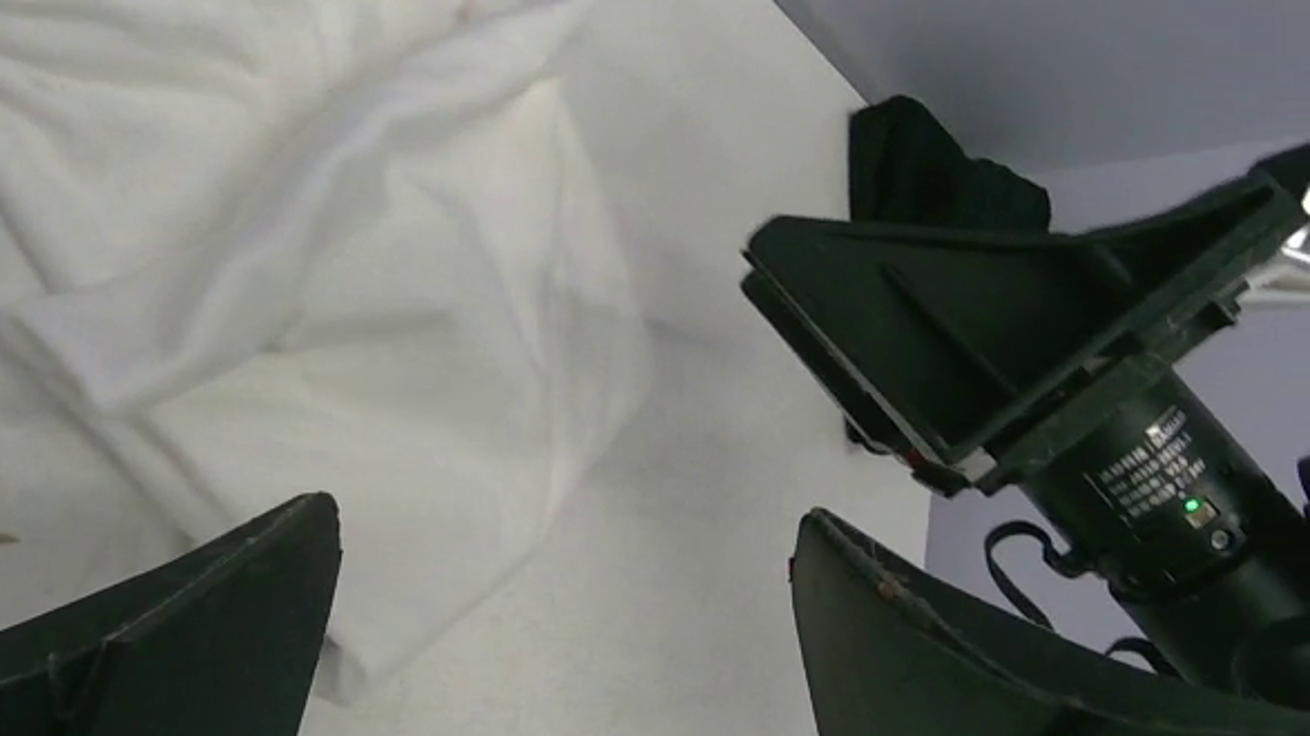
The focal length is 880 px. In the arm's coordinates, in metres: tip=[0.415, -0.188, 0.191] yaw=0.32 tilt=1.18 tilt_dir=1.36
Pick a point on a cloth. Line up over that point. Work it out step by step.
Cloth: at (291, 177)
Spot straight below the gripper: (127, 485)
Error right in the image ≈ 0.041 m
Error up in the image ≈ 0.099 m
Image right, in the arm's axes = (cos(yaw), sin(yaw)) = (cos(0.32), sin(0.32)) = (0.949, 0.315)
Image up, in the arm's axes = (-sin(yaw), cos(yaw)) = (-0.315, 0.949)
Move = error right × image right + error up × image up = 0.041 × (0.949, 0.315) + 0.099 × (-0.315, 0.949) = (0.008, 0.107) m
Goal = tip + move = (0.415, -0.188) + (0.008, 0.107) = (0.423, -0.081) m
Length of the move = √(0.008² + 0.107²) = 0.107 m
Lined up to begin with (within 0.02 m)? 0.107 ≥ 0.02, so no
